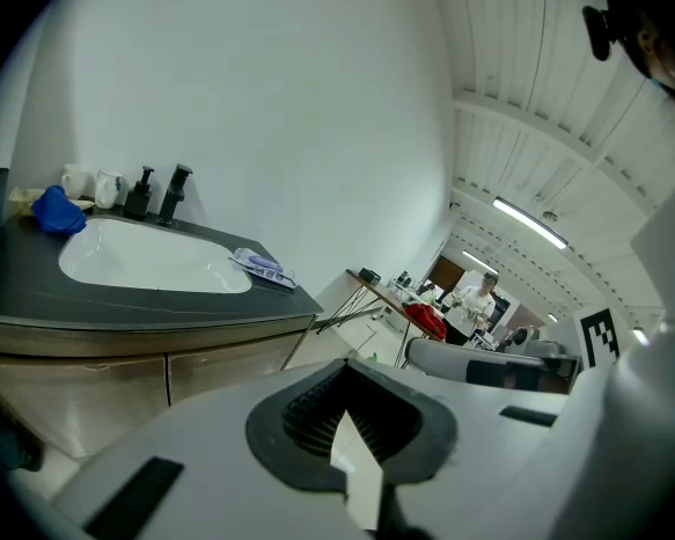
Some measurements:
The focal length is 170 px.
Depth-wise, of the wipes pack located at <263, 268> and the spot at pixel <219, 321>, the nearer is the spot at pixel <219, 321>.
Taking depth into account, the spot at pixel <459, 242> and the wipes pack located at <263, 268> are 18.3 feet apart.
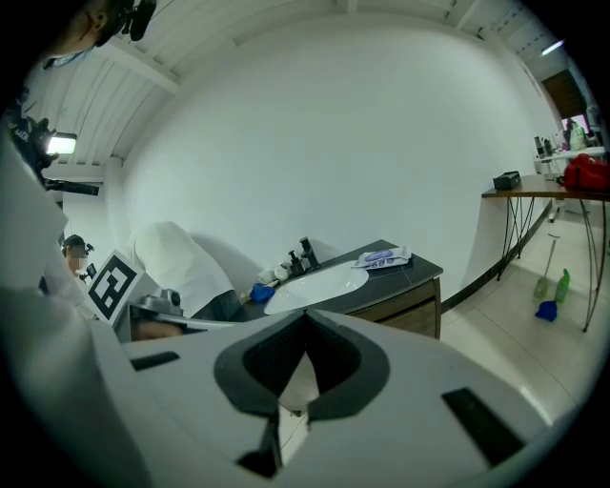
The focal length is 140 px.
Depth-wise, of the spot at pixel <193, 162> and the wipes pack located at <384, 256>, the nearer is the wipes pack located at <384, 256>.
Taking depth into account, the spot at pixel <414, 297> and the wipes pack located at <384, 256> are 0.6 feet apart.
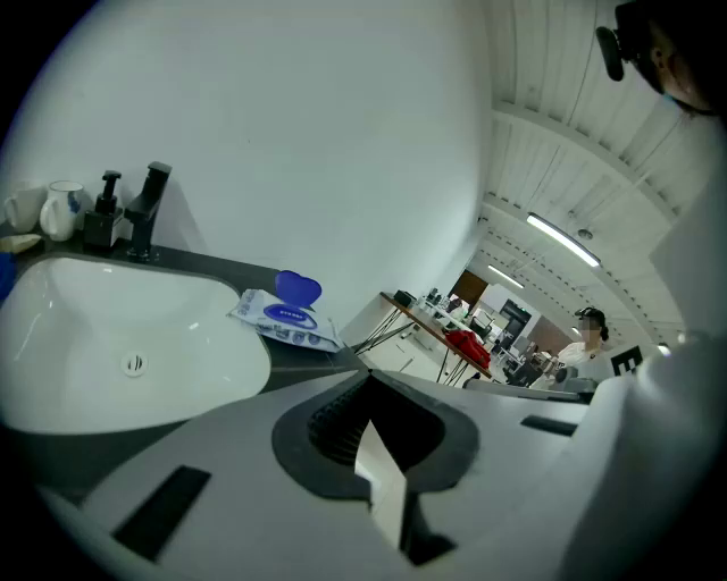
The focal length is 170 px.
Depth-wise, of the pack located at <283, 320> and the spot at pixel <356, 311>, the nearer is the pack located at <283, 320>.
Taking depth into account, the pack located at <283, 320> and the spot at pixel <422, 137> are 3.4 feet apart.
